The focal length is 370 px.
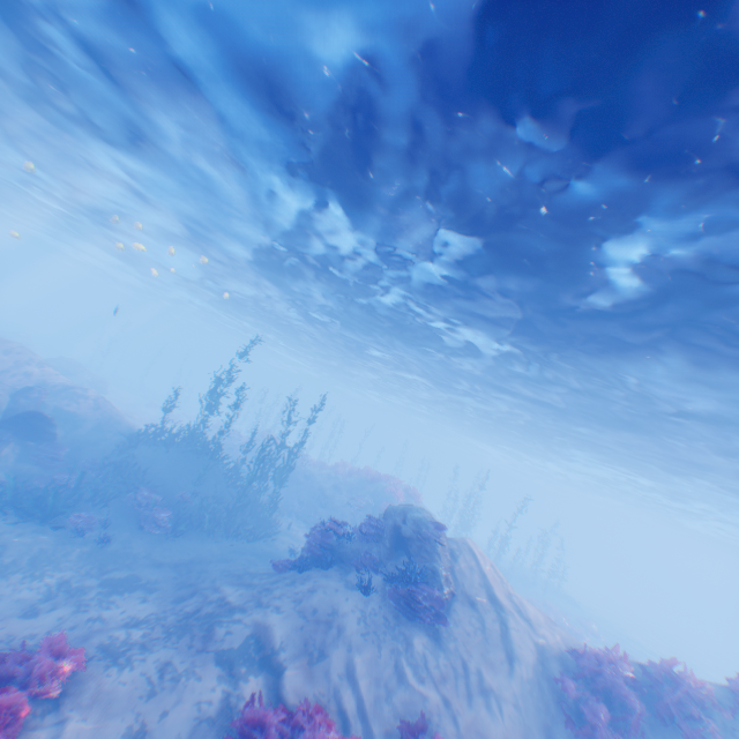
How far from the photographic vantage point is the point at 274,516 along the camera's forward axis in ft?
65.3

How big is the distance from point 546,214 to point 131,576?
621 inches

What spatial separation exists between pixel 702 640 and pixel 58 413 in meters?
77.8

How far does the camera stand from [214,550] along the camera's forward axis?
14.3 m

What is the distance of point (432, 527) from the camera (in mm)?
12438

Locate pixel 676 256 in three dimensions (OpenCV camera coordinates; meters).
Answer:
(6.87, -2.52, 8.28)

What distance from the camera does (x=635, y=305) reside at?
34.3 ft

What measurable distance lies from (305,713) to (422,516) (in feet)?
22.5

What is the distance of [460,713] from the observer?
27.6 feet

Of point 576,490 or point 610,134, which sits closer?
point 610,134

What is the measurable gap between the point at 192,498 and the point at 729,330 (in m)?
20.2

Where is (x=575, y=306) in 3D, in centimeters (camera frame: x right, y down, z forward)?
(655, -200, 1173)

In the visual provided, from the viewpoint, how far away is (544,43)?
5586 mm

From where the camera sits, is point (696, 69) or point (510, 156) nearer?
point (696, 69)

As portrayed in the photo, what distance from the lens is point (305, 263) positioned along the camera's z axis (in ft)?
58.7

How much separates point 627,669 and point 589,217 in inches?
488

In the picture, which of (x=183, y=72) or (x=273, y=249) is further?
(x=273, y=249)

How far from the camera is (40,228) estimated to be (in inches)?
1580

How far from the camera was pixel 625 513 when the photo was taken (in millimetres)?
63156

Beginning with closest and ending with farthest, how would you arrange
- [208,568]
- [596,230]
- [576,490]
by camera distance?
[596,230] < [208,568] < [576,490]

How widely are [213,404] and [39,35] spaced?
14.4m

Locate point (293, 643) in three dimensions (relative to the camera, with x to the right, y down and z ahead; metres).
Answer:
(-1.80, 6.51, 8.77)

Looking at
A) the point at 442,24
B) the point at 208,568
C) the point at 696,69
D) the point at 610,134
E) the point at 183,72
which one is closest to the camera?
the point at 696,69
